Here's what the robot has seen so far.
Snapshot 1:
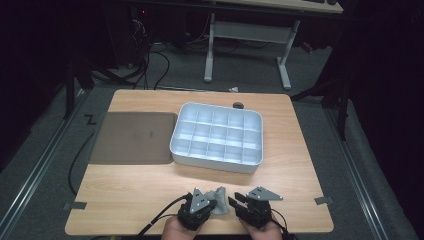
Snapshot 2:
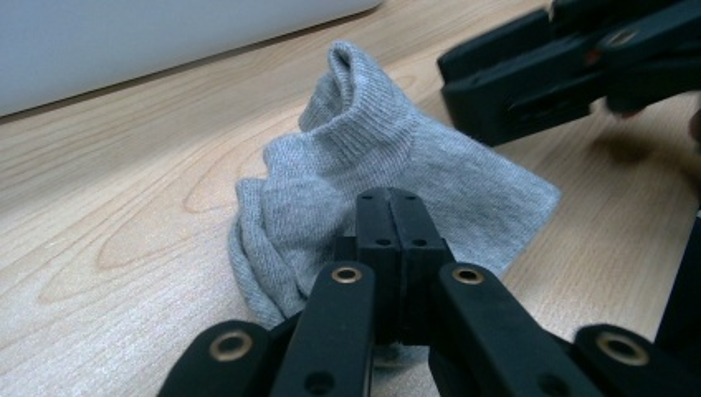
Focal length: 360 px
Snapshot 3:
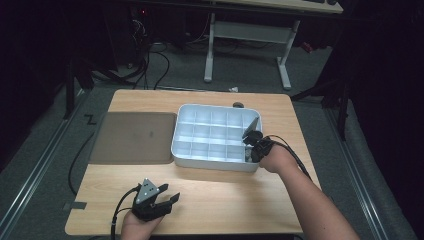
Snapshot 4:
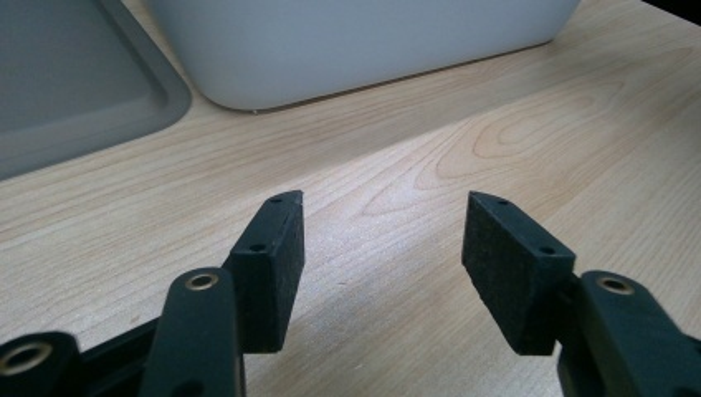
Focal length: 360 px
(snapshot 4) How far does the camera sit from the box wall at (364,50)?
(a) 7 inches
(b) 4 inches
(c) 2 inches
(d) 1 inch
a
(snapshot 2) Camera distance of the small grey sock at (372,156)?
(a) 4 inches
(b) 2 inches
a
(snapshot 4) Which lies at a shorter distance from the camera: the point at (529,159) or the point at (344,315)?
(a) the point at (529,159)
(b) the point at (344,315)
b
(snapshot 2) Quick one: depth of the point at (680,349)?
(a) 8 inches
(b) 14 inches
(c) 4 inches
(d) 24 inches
c
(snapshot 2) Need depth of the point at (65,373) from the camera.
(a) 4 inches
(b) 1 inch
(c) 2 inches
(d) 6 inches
a
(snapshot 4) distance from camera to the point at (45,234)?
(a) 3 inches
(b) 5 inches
b
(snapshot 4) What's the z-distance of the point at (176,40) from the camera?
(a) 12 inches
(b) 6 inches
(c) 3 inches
b
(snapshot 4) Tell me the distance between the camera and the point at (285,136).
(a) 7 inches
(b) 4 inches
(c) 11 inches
a
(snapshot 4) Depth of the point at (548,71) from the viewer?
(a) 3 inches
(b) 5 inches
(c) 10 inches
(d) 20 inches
c
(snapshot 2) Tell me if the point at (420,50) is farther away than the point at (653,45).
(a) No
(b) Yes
b
